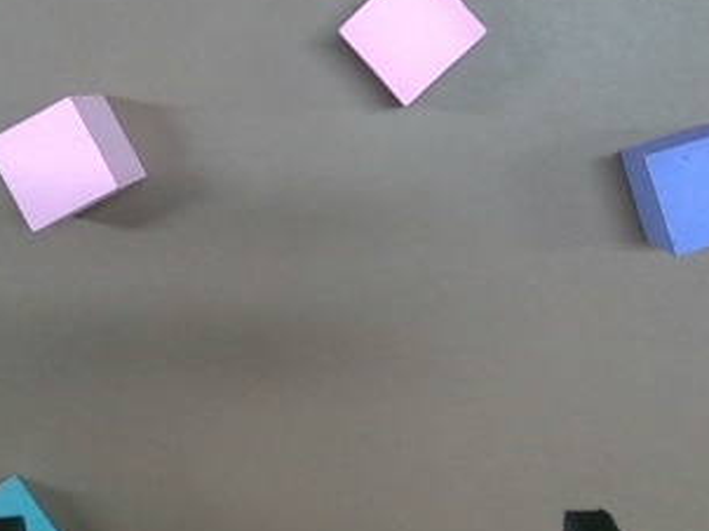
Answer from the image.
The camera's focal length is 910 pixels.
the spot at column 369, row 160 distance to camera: 57.2 centimeters
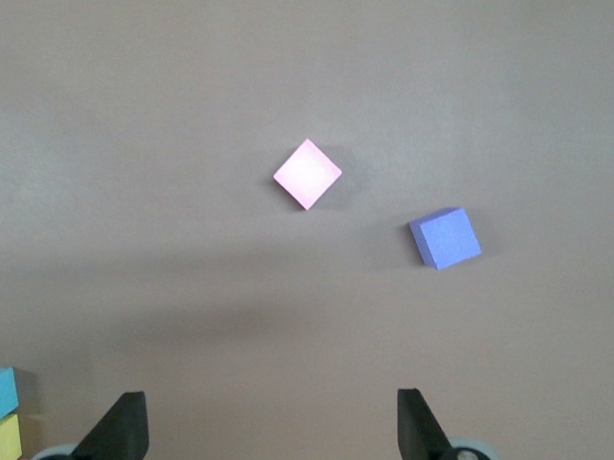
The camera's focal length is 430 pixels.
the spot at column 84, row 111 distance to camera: 56.2 centimeters
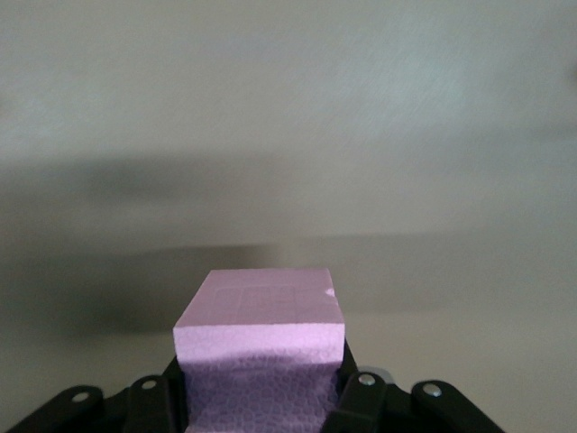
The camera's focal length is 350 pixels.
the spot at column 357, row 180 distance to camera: 24.3 centimeters
